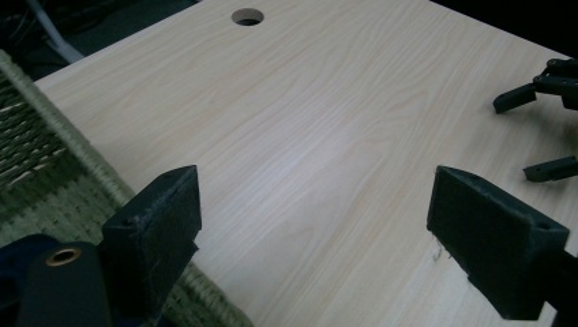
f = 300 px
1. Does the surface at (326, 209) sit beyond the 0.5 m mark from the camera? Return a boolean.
false
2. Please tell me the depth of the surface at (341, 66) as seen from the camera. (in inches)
Maybe 16 in.
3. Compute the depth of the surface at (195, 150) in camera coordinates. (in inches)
Estimated at 12 in.
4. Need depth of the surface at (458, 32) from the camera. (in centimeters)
I'd estimate 45 cm.
